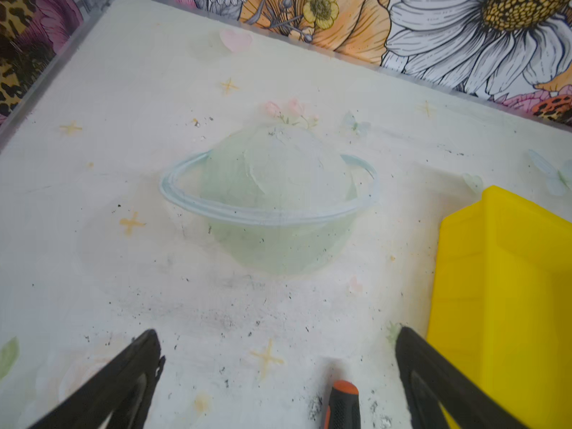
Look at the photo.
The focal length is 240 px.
The point at (157,21) vs the point at (383,283), which is nearer the lens? Reply in plain English.
=> The point at (383,283), I think.
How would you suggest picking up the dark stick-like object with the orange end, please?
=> I'd suggest closing the gripper gently across its narrow sides so that it doesn't roll or slip.
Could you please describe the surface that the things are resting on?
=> A whitish surface with a ringed planet and star designs.
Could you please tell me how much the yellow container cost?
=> I'm sorry, but I can't tell its price from the photo.
i need the depth for the yellow bin at (520,296)
Reply in plain English.
=> 0.307 m, roughly.
